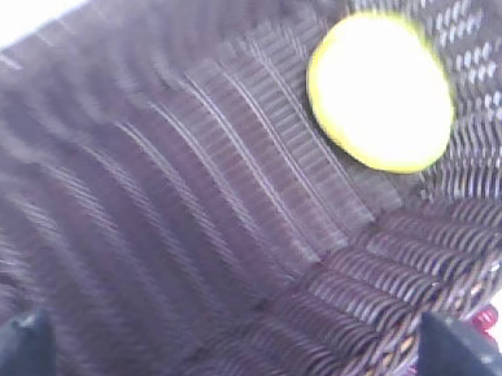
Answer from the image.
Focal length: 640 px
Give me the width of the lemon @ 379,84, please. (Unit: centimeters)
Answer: roughly 7.9 centimeters
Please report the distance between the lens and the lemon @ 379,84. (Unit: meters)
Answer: Roughly 0.385 meters from the viewpoint.
